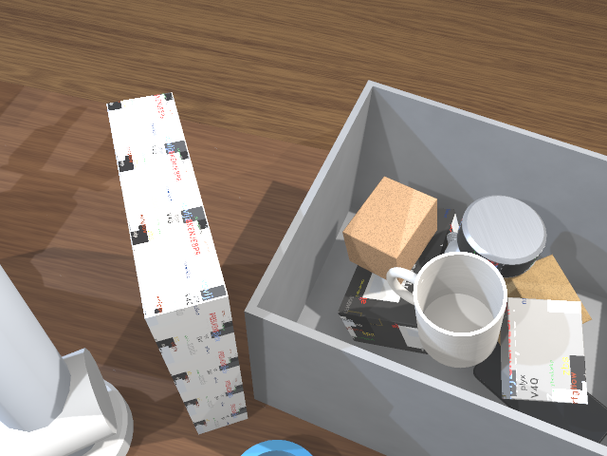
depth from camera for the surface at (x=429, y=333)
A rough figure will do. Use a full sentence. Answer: From where the picture was taken, the surface at (x=429, y=333) is about 49cm away.
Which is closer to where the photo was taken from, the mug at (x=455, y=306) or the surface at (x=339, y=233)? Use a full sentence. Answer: From the camera's viewpoint, the closer of the mug at (x=455, y=306) and the surface at (x=339, y=233) is the mug at (x=455, y=306).
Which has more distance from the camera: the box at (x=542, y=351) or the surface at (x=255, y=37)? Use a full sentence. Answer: Between the surface at (x=255, y=37) and the box at (x=542, y=351), the object deeper in the scene is the surface at (x=255, y=37).
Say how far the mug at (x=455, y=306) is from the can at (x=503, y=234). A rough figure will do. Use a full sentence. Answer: The actual distance between the mug at (x=455, y=306) and the can at (x=503, y=234) is close to 9cm.
